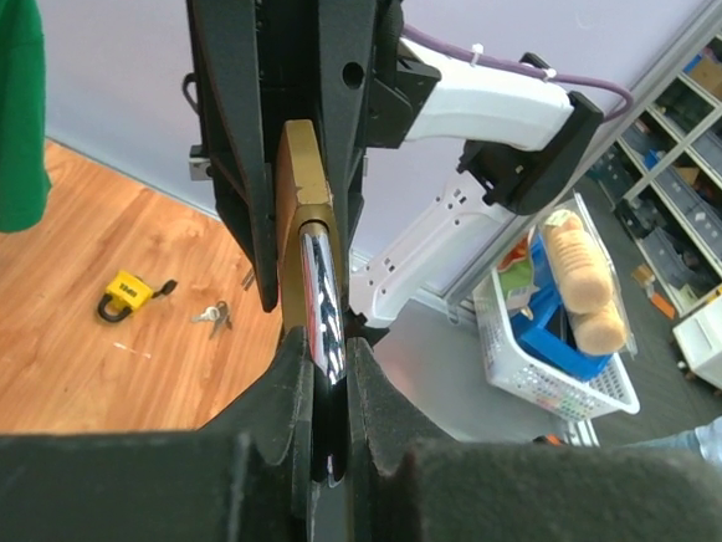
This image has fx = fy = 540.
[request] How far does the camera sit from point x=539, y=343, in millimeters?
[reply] About 893 millimeters
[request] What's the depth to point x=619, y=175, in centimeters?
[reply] About 527.6 centimeters
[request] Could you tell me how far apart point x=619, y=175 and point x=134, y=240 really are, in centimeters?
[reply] About 541.7 centimeters
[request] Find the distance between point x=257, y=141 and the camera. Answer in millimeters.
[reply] About 182 millimeters
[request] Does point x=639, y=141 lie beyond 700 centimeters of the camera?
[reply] No
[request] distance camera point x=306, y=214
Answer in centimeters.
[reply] About 14.1 centimeters
